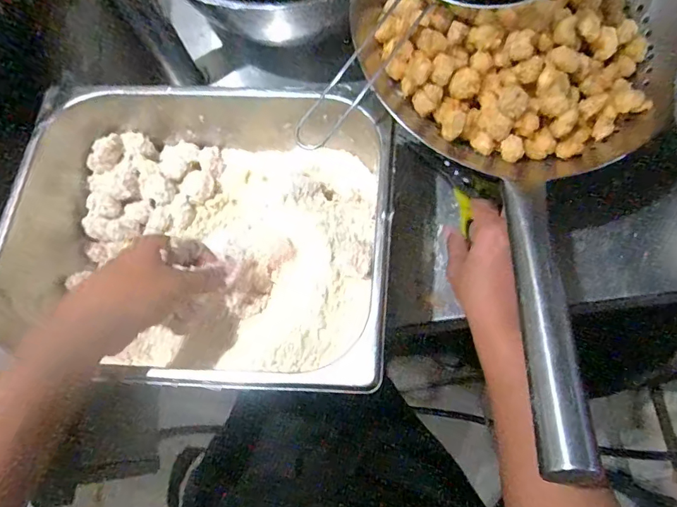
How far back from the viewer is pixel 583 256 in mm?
444

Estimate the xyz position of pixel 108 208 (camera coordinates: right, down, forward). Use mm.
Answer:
(-215, -42, 482)

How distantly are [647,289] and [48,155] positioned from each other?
569mm

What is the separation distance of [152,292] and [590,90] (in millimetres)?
392

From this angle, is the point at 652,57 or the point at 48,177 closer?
the point at 652,57

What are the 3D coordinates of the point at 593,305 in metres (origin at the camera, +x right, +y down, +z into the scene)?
(0.248, 0.050, 0.429)

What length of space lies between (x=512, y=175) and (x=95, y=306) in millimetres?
327

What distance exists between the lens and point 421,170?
0.498 metres

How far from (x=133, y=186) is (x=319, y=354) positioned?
0.836 ft

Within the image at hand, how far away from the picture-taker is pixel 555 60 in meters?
0.388

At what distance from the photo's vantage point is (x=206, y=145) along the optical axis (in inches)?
20.00

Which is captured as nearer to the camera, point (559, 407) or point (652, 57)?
point (559, 407)

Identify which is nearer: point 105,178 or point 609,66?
point 609,66

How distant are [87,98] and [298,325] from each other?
0.288 m

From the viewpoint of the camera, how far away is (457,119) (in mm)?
404

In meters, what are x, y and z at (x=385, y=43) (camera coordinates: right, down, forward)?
(0.044, -0.185, 0.427)

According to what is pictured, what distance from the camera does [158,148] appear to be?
52.7 cm

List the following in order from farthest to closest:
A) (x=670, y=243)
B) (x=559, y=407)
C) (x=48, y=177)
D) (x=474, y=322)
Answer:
1. (x=48, y=177)
2. (x=670, y=243)
3. (x=474, y=322)
4. (x=559, y=407)

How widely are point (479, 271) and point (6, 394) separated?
13.06 inches

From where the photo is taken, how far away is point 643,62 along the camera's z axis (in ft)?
1.336

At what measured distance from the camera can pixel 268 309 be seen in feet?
1.329

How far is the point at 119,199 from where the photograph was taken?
0.481 m

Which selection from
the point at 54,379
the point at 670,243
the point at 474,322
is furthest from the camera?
the point at 670,243
